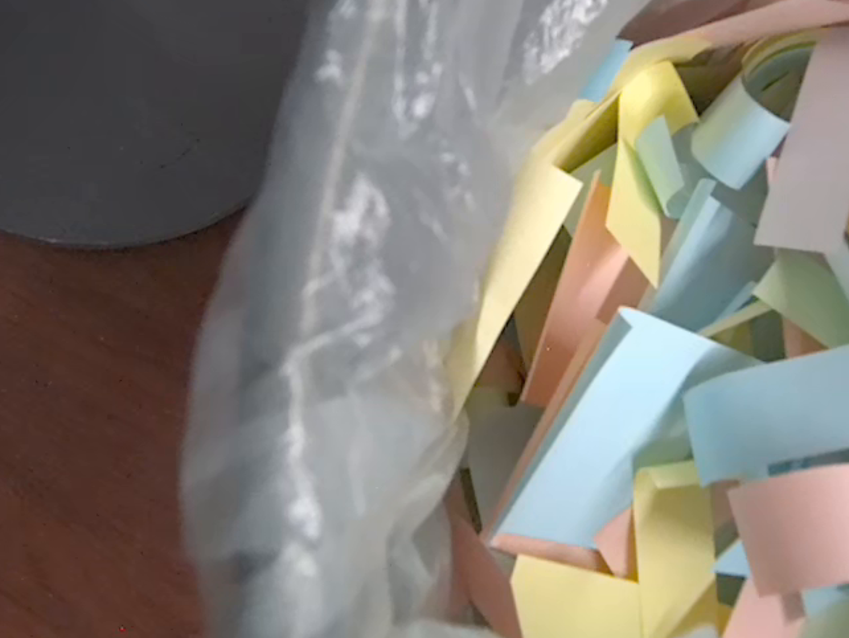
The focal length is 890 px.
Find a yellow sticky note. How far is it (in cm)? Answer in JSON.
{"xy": [575, 606], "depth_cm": 19.7}
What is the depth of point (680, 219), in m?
0.209
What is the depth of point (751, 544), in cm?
18.2
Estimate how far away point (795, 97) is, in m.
0.219
